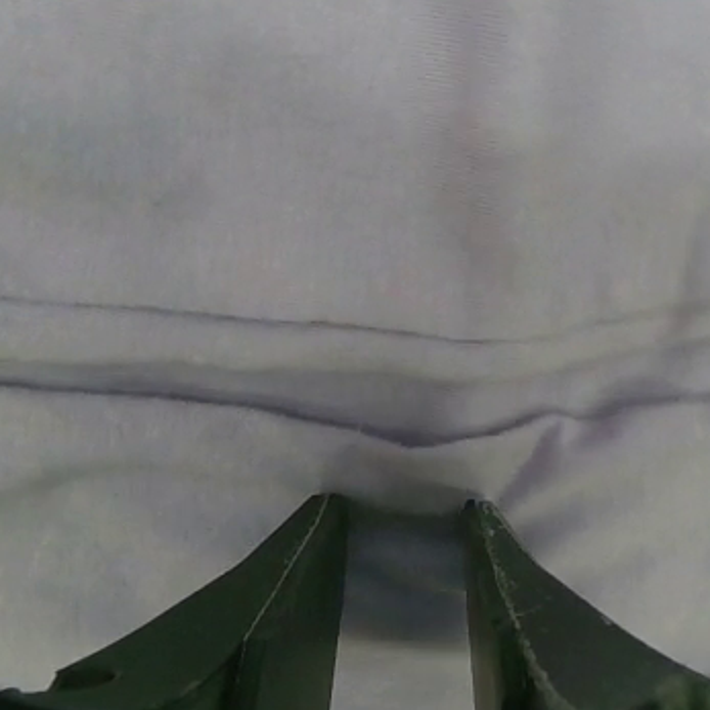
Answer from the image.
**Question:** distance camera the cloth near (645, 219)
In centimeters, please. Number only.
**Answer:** 13.4

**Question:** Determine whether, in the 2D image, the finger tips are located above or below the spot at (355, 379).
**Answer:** Below

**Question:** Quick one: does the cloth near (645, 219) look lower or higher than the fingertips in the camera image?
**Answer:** Higher

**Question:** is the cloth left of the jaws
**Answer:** No

